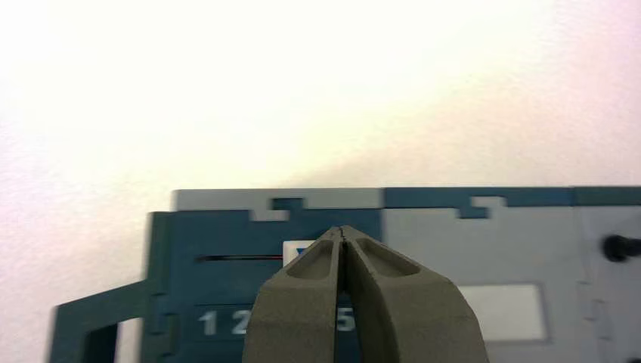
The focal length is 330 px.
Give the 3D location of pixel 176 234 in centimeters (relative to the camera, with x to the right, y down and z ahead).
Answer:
(-6.5, 2.3, 14.8)

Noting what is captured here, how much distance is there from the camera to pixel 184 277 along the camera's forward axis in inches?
5.66

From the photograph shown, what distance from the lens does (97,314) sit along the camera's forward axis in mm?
139

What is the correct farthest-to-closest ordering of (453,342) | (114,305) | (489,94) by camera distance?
(489,94), (114,305), (453,342)

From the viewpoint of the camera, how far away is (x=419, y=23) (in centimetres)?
28.3

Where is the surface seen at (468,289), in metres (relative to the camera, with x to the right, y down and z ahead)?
(0.069, 0.049, 0.151)

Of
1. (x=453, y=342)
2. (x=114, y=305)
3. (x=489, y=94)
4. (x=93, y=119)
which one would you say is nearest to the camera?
(x=453, y=342)

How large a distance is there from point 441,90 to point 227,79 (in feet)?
0.570

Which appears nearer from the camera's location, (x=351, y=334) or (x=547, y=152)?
(x=351, y=334)

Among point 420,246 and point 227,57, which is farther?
point 227,57

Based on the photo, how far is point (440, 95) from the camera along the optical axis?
0.268 meters

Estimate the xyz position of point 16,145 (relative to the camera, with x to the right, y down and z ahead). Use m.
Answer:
(-0.224, -0.028, 0.240)

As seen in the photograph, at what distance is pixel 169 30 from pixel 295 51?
0.105m

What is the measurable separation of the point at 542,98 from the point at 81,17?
15.29 inches

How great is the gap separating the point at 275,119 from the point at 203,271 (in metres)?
0.143

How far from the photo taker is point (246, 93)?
25.9 cm

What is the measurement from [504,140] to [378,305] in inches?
9.23

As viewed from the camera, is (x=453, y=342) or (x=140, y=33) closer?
(x=453, y=342)

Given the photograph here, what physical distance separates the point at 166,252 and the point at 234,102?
14.6 cm

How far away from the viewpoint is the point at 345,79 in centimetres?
26.7

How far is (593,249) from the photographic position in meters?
0.159

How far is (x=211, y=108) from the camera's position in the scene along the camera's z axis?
25.5cm

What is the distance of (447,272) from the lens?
15.2 centimetres
